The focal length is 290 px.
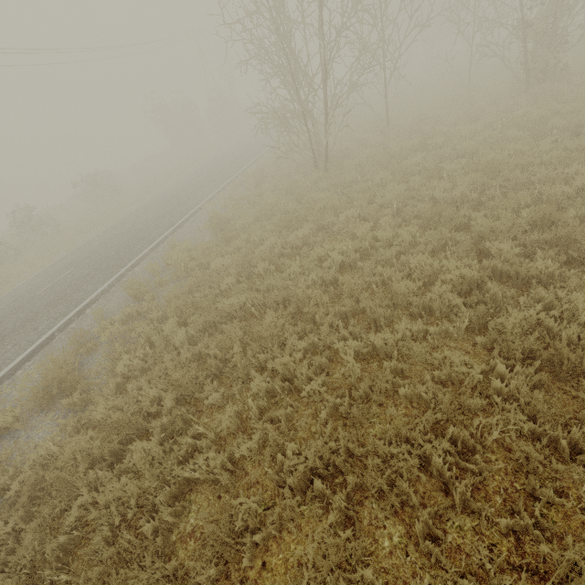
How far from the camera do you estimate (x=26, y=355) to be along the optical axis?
8031 mm

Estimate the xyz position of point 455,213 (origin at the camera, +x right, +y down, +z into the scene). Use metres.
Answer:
(3.68, -1.79, 6.61)

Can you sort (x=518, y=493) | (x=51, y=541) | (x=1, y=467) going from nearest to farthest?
(x=518, y=493)
(x=51, y=541)
(x=1, y=467)

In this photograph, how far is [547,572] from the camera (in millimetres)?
2531

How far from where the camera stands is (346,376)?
4402mm

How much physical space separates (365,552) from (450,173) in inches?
354

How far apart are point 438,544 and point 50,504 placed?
4.97m

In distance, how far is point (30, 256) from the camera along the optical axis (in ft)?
58.1

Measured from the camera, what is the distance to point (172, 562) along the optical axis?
3102mm

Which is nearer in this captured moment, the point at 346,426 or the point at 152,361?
the point at 346,426

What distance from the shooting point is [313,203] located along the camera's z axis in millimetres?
9625

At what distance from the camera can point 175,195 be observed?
61.2ft

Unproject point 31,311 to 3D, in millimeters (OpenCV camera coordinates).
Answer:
(-9110, 654, 10211)

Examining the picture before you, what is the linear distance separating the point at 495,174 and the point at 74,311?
1287 cm

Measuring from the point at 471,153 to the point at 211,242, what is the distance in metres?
9.15

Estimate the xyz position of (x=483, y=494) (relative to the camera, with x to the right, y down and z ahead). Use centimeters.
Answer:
(200, 212, 306)

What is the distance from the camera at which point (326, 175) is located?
12438mm

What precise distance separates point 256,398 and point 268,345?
0.98 meters

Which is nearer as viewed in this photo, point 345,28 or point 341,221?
point 341,221

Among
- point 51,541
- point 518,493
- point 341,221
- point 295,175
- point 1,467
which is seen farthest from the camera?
point 295,175

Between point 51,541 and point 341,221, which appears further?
point 341,221

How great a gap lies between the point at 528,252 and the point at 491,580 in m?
5.18

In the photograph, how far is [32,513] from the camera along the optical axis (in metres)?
4.47
